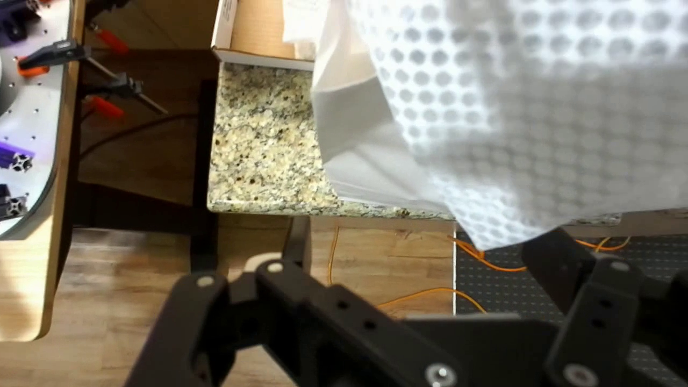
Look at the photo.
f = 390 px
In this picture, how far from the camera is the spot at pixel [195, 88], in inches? around 53.2 in
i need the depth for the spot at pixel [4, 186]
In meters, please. around 0.534 m
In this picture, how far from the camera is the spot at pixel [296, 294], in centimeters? around 10.1 cm
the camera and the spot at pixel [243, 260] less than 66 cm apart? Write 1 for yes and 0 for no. 0
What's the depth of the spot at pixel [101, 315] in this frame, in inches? around 49.8 in
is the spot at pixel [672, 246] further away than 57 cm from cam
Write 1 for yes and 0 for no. 1
